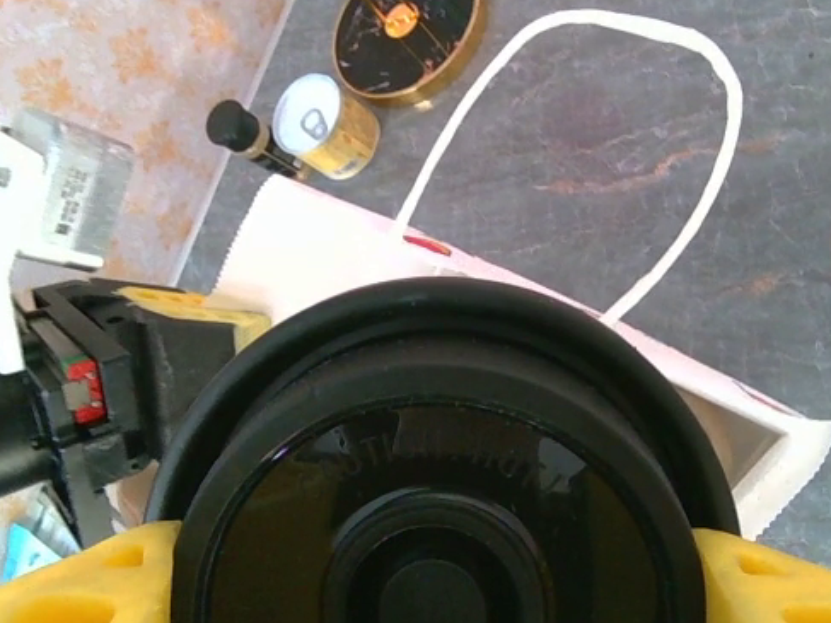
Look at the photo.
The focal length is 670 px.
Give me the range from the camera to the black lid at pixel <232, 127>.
56.4 centimetres
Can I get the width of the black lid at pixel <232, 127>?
4.5 centimetres
